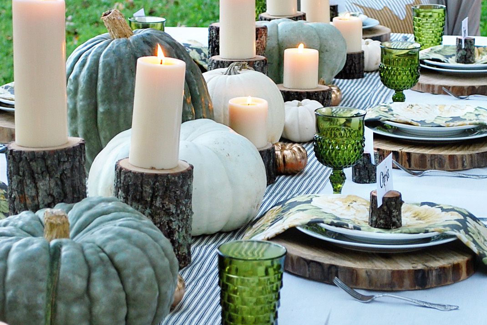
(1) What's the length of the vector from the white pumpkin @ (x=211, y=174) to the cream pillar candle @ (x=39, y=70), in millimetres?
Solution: I get 382 millimetres.
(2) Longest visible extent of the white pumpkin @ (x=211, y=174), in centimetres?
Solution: Best guess, 28.9 centimetres.
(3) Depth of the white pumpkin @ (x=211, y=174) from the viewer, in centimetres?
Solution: It's about 234.6 centimetres away.
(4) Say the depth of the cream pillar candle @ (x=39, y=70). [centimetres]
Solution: About 210.2 centimetres from the camera.
